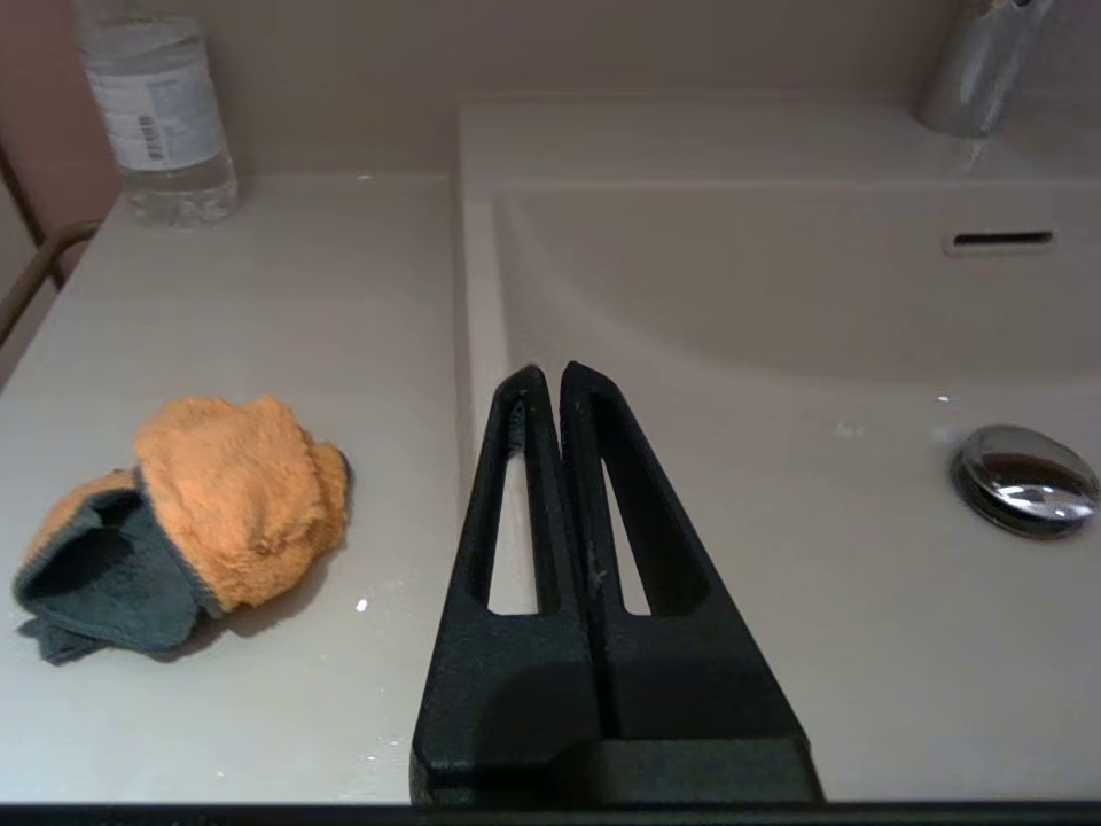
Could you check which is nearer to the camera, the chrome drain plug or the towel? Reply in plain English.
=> It's the towel.
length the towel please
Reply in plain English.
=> Around 11.8 cm long.
